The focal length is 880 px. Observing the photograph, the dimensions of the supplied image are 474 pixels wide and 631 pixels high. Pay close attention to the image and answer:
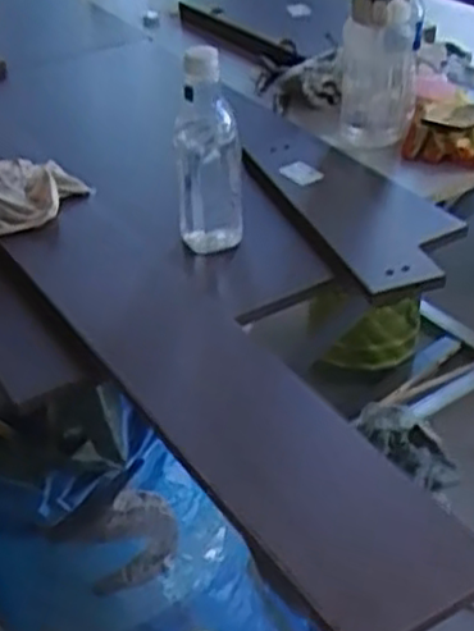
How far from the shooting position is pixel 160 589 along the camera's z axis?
1.308 meters

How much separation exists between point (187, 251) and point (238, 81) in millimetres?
735

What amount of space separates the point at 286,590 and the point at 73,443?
20.58 inches

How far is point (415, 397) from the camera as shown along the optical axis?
7.278ft

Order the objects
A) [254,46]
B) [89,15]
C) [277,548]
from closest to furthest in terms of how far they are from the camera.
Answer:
[277,548]
[254,46]
[89,15]

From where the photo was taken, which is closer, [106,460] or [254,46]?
[106,460]

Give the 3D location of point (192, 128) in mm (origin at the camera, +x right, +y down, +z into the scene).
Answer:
(-57, -237, 1170)

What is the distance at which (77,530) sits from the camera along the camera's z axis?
1299 mm

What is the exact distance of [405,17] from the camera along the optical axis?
4.776ft

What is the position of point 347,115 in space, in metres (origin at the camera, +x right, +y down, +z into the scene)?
(0.186, -0.331, 1.534)

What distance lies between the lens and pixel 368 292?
3.636 ft

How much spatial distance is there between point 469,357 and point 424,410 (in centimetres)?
21.7

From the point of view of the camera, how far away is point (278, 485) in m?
0.849

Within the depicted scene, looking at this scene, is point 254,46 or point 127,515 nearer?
point 127,515

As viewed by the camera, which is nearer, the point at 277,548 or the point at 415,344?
the point at 277,548

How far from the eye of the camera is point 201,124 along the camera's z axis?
45.75 inches

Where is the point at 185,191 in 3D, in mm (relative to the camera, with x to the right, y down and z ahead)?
(-71, -167, 1230)

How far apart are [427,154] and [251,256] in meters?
0.360

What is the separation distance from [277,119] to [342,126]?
6.72 inches

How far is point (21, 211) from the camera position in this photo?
1.248 m

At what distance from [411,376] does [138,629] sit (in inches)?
45.94

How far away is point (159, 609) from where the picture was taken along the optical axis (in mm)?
1311

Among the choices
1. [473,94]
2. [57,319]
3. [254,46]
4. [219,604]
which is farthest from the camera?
[254,46]
